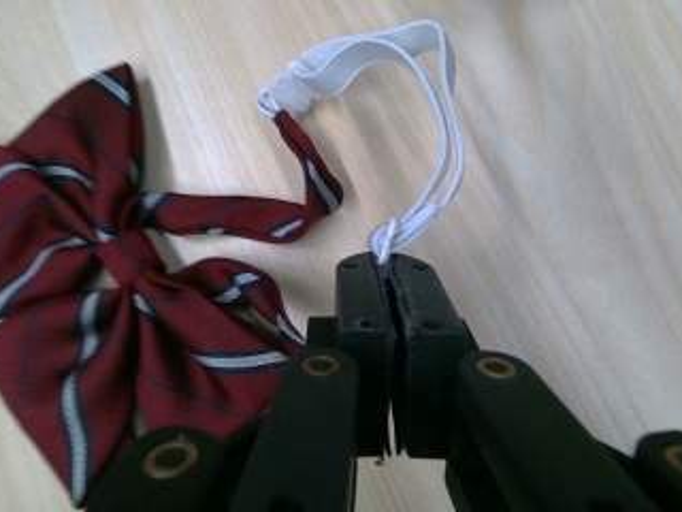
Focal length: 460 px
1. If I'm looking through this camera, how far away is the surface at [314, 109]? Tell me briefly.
I'd say 156 mm.
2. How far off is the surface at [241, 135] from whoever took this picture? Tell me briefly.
Roughly 158 mm.
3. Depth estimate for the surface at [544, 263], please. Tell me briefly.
The depth is 147 mm.
